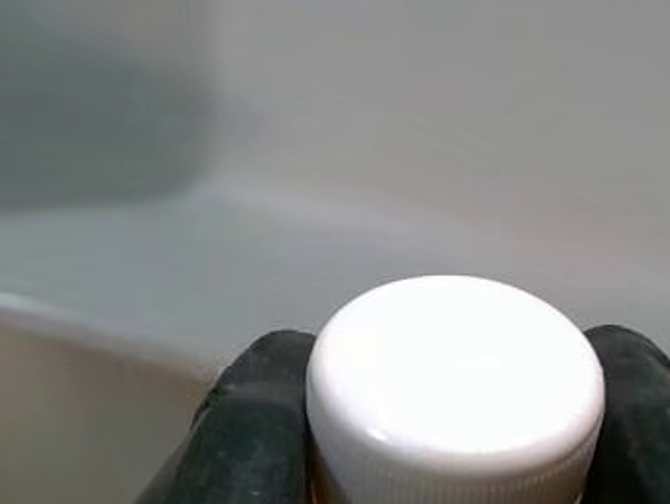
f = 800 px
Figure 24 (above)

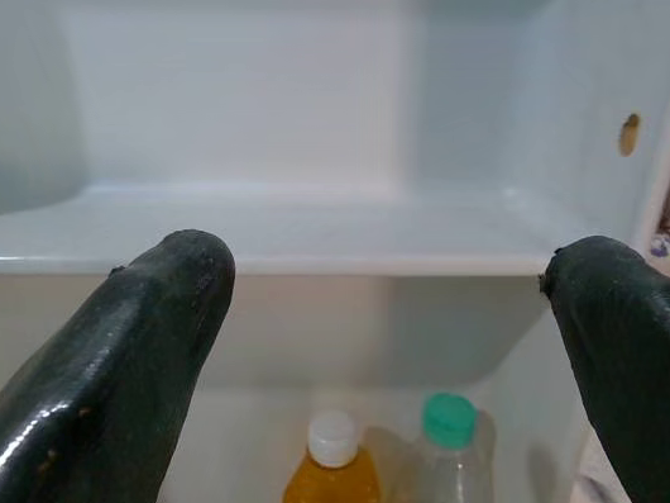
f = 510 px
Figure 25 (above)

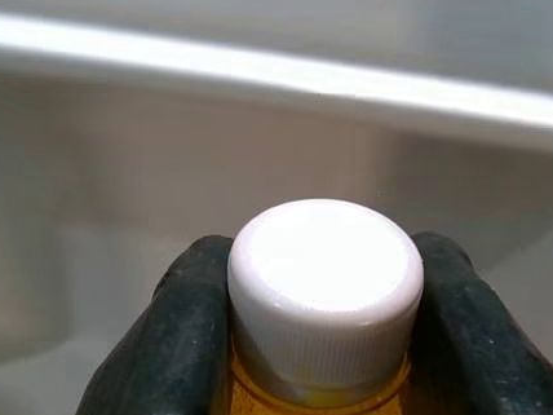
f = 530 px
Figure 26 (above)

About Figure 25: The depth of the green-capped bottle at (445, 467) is 293 mm.
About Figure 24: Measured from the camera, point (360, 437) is 67 mm away.
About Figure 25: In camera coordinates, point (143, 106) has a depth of 223 mm.
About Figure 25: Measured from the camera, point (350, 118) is 230 mm away.
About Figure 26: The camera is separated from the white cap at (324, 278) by 71 mm.
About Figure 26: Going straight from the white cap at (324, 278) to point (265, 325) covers 10 mm.
